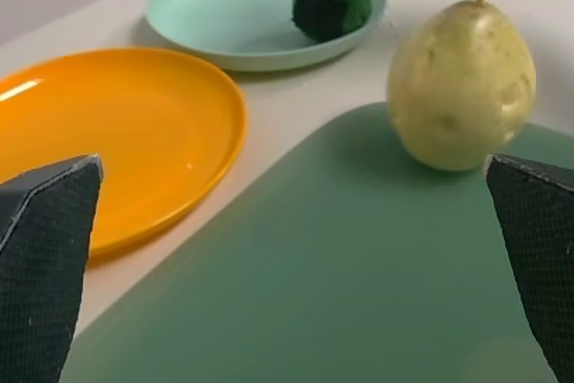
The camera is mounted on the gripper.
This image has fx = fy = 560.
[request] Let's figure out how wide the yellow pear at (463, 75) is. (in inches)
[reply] roughly 2.9 in
